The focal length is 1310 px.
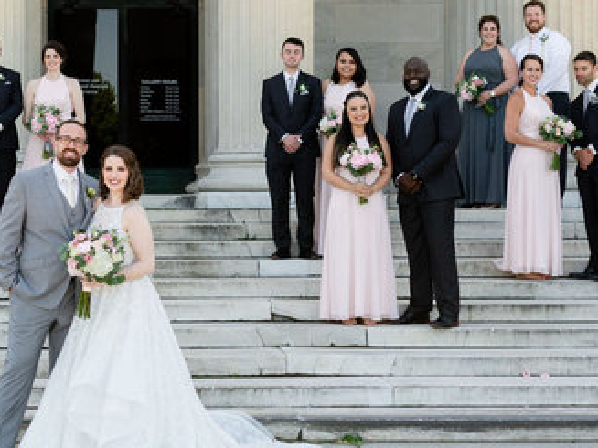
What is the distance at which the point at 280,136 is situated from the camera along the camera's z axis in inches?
551

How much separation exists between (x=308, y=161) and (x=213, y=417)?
506cm

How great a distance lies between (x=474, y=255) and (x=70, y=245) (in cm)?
718

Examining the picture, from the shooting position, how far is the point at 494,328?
1234 cm

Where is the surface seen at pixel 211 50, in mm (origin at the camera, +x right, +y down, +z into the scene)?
(-1281, -2549, 19101)

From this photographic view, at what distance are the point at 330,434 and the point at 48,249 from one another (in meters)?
2.81

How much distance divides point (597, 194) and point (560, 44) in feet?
9.13

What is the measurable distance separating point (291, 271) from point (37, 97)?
3413mm

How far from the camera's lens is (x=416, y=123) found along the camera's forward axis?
12.4m

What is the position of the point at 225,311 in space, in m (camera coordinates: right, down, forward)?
(-0.70, 0.84, 12.59)

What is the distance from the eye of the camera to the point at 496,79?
52.2ft

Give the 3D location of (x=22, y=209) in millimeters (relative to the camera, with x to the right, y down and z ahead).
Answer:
(-1830, -91, 8570)

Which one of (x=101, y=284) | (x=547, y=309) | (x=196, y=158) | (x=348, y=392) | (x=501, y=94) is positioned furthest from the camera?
(x=196, y=158)

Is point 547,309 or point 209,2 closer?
point 547,309

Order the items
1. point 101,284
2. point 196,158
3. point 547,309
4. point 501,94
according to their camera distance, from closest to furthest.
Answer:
point 101,284 < point 547,309 < point 501,94 < point 196,158

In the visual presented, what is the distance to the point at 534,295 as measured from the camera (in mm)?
13467

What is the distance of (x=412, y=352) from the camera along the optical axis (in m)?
11.9

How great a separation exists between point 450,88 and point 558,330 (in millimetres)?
8264

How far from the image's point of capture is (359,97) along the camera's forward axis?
40.7 ft

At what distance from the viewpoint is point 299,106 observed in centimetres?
1407

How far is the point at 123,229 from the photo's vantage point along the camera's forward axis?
856 centimetres

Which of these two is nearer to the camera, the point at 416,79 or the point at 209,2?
the point at 416,79

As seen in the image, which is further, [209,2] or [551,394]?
[209,2]
